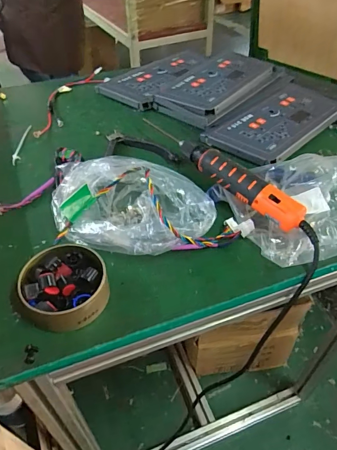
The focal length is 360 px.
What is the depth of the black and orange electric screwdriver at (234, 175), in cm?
54.8
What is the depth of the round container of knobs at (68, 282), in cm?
41.7
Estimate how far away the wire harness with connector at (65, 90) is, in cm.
77.7
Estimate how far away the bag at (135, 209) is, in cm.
49.2
